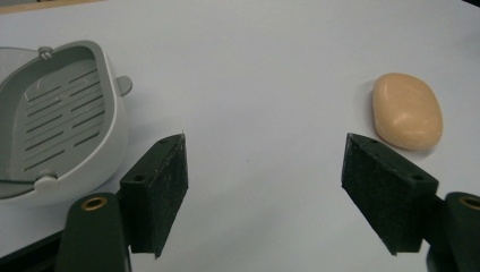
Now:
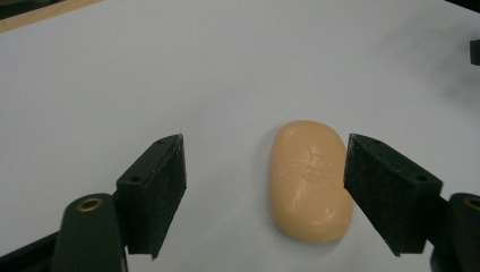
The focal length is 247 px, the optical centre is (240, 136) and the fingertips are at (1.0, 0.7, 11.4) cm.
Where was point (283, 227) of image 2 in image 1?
[384, 138]
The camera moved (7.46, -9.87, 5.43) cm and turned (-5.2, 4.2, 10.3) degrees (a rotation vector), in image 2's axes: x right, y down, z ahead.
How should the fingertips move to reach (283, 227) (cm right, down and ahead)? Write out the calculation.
In image 1: (384, 138)
Lens distortion: small
With the camera's turn undone = (384, 138) rotated by (5.2, -4.2, -10.3) degrees = (358, 93)
Disparity in y = 93 - 227 = -134 px
Pixels from centre = 93 - 136 = -43 px
Depth = (focal length × move down - pixels from centre × move ahead) / disparity = (247 × (-9.87) - (-43) × 5.43) / (-134) = (-2437.89 - (-233.49)) / (-134) = -2204.4 / (-134) = 16.5 cm
Right of the camera = (x - centre x) × depth / focal length = (283 - 240) × 16.5 / 247 = 2.9 cm
Down from the camera = (y - centre y) × depth / focal length = (227 - 136) × 16.5 / 247 = 6.1 cm
From the fingertips = (right, down, depth) - fingertips = (2.9, 6.1, 16.5) - (1.0, 0.7, 11.4) = (1.9, 5.4, 5.1) cm
Would closing now pinch that exact spot? no
